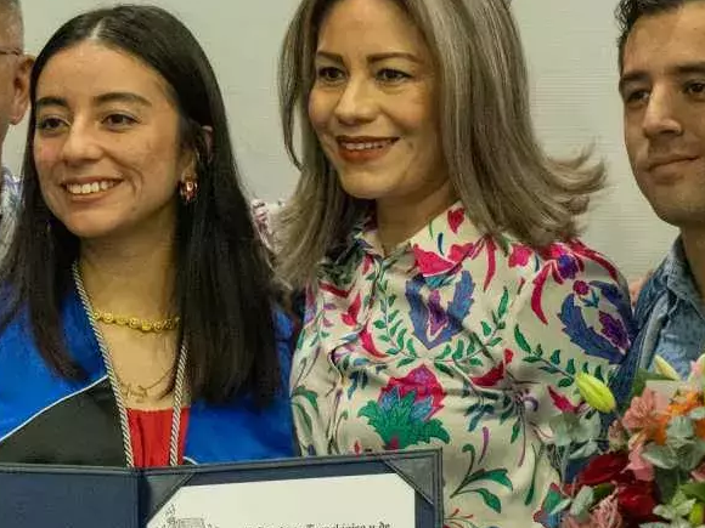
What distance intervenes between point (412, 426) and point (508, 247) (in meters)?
0.31

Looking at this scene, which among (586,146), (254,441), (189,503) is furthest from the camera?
(586,146)

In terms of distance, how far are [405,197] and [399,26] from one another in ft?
0.81

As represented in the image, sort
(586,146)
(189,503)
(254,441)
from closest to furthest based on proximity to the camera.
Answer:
(189,503) → (254,441) → (586,146)

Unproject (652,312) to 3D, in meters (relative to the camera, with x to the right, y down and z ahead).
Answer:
(0.45, 0.07, 2.81)

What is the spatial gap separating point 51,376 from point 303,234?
0.44m

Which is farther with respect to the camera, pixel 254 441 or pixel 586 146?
pixel 586 146

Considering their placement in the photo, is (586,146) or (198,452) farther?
(586,146)

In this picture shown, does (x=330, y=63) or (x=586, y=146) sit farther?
(x=586, y=146)

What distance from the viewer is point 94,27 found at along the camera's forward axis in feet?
9.12

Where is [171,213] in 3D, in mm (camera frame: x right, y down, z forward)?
(-279, -79, 2876)

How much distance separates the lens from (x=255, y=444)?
2708mm

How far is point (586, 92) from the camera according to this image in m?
3.42

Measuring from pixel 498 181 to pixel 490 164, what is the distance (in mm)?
27

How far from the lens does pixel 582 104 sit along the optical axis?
3.42 meters

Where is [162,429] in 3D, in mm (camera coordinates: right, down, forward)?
(-273, 237, 2662)

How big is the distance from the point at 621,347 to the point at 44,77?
948mm

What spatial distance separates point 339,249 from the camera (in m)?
2.79

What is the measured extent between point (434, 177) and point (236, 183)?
34cm

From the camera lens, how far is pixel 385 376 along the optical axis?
8.32 feet

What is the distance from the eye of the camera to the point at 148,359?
9.02ft

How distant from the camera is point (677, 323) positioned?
9.00 feet

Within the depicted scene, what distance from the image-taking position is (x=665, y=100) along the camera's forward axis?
2.83 meters
